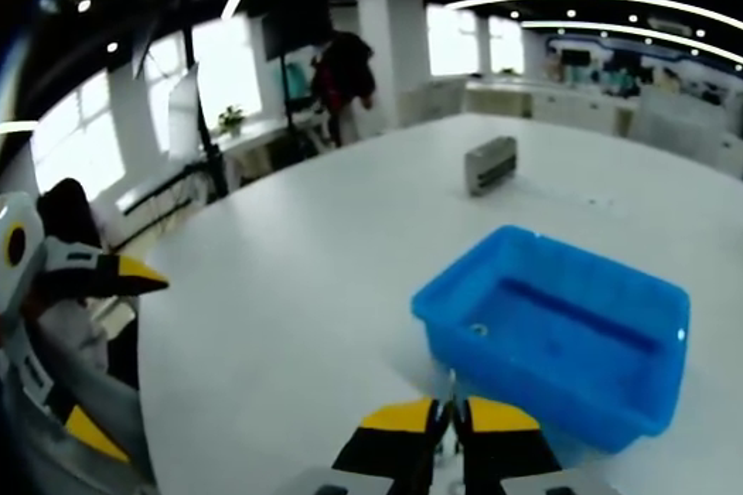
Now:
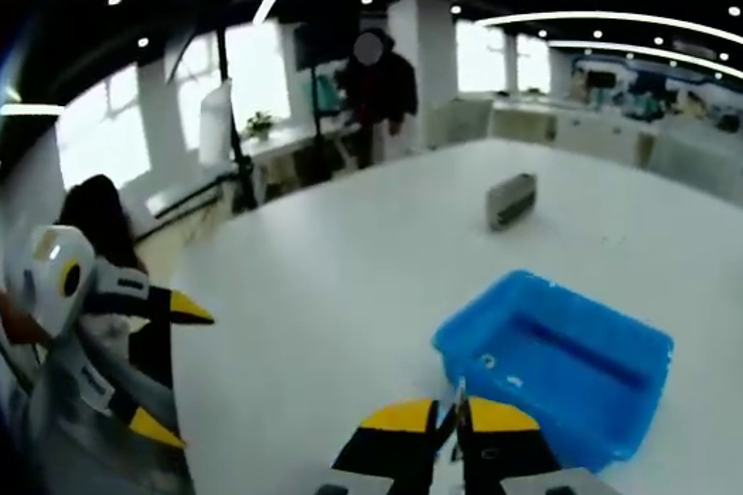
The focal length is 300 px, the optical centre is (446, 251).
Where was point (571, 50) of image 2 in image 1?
[543, 30]
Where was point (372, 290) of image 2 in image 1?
[345, 264]
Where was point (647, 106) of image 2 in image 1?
[623, 83]
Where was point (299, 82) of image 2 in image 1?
[269, 73]
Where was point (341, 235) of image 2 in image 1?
[312, 212]
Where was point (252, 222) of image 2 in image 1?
[224, 208]
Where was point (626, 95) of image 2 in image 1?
[601, 73]
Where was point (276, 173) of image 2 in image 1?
[250, 167]
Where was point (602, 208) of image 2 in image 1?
[587, 172]
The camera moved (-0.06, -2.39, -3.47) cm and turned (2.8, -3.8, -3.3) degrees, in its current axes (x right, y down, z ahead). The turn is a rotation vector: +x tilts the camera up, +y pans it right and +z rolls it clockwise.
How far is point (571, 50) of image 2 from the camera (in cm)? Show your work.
Same point in image 1: (543, 30)
Lens distortion: too large to triangulate
Depth by eye ≈ 454.3 cm
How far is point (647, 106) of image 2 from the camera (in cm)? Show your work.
Same point in image 1: (623, 83)
Lens distortion: too large to triangulate
Depth by eye ≈ 356.5 cm
